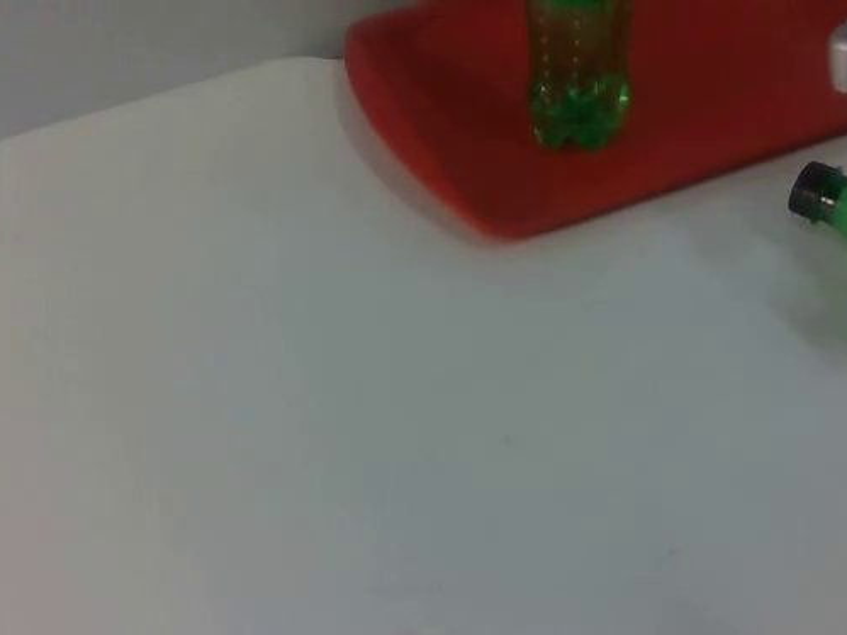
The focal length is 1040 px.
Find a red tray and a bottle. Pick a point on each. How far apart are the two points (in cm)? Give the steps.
Red tray: pixel (734, 92), depth ≈ 67.8 cm
Bottle: pixel (579, 38), depth ≈ 59.1 cm
Offset in the image plane ≈ 10.8 cm
Depth offset = 67.8 − 59.1 = 8.7 cm
Total distance = √(offset in the image plane² + depth offset²) = √(10.8² + 8.7²) = 13.9 cm
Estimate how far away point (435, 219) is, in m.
0.620
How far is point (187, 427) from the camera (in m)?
0.526
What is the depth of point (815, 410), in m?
0.512
